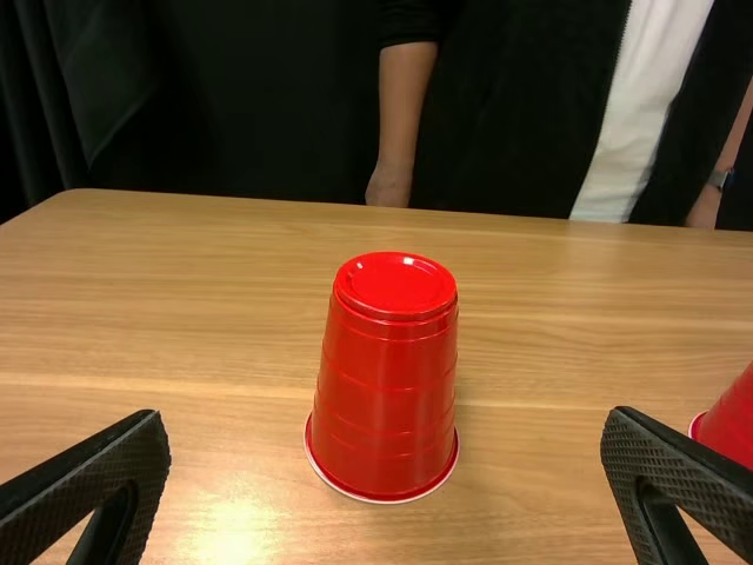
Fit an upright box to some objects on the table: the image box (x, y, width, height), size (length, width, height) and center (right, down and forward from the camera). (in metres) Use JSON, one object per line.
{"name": "red plastic cup", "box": [305, 252, 153, 252], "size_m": [0.070, 0.070, 0.113], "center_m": [0.005, 0.056, 0.245]}

